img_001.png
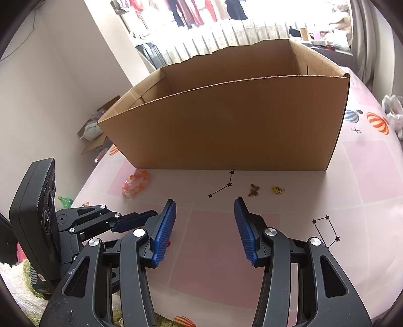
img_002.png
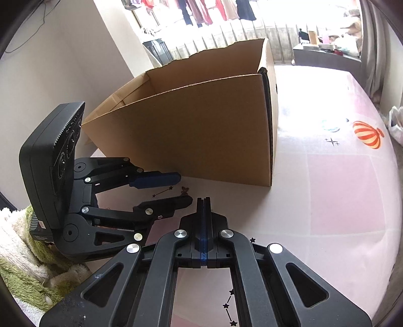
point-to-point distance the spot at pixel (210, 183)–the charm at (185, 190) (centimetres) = 3
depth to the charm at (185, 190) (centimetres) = 19
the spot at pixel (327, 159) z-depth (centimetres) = 14
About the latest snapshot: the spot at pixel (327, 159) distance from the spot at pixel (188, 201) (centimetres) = 17
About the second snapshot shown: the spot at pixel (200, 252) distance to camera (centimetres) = 7
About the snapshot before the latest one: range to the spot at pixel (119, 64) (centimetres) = 80
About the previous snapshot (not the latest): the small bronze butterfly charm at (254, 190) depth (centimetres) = 16
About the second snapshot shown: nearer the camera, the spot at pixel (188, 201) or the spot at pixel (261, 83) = spot at pixel (261, 83)
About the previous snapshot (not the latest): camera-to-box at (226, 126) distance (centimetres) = 13
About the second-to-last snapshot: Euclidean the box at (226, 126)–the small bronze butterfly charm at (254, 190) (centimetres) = 8
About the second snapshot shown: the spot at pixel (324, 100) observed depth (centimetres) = 21
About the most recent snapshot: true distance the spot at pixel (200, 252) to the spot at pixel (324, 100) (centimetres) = 31
